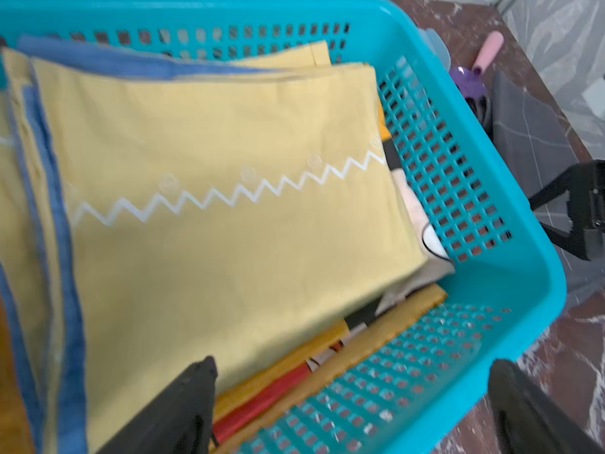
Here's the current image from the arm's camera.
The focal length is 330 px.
**Looking at the wrist feed, should the fingers be moved up or down to point at the teal basket at 359,433?**
down

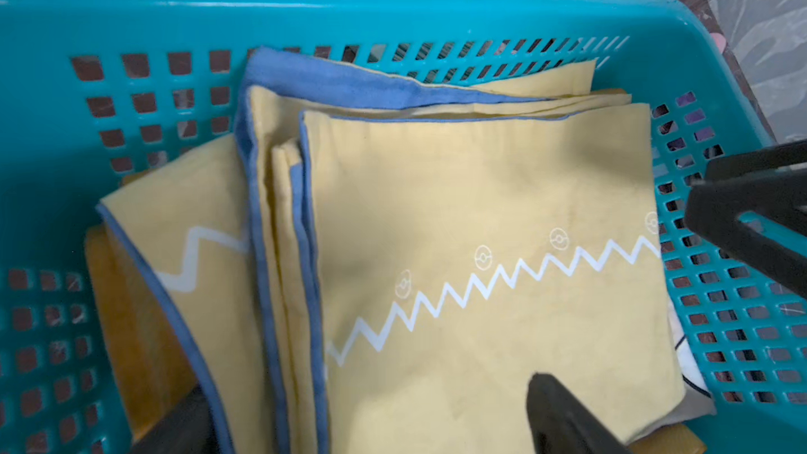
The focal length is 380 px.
**Looking at the wrist feed, should the fingers be moved up or down to point at the teal basket at 34,75?**
up

